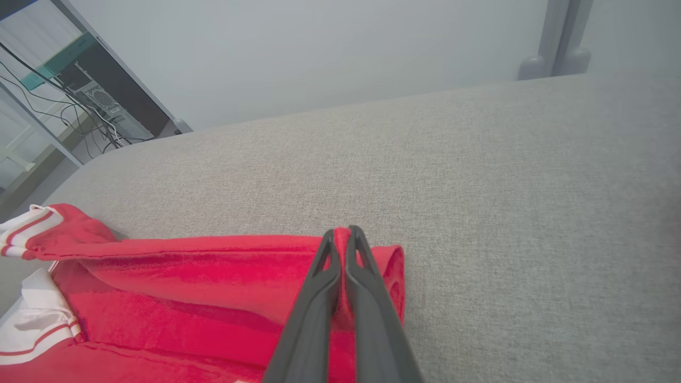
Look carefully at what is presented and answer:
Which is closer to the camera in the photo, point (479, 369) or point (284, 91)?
point (479, 369)

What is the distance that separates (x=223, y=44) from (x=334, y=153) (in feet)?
1.736

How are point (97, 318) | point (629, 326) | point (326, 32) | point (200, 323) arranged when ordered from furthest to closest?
point (326, 32) → point (97, 318) → point (200, 323) → point (629, 326)

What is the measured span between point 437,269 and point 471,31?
1.609ft

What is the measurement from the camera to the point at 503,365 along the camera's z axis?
126mm

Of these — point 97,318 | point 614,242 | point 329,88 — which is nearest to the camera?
point 614,242

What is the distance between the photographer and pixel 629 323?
11.9cm

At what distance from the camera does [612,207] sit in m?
0.152

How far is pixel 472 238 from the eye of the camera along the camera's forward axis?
167 millimetres

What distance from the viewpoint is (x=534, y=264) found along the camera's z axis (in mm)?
147

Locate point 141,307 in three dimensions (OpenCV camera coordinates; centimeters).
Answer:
(-16.7, 7.8, 21.7)

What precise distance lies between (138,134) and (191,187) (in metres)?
1.362

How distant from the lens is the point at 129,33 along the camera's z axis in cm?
62.2

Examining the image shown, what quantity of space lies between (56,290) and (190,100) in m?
0.668

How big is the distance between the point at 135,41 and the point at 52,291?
0.686 m

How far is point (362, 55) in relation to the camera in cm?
53.4

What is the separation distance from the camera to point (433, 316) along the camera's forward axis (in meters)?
0.148

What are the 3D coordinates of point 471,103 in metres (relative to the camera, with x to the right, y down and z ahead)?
(0.130, -0.109, 0.255)

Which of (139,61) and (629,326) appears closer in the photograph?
(629,326)

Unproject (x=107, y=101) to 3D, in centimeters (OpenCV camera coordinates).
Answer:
(-104.2, -50.8, 114.3)

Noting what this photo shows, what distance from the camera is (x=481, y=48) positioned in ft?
1.533

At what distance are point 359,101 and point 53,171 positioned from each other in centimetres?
214.0
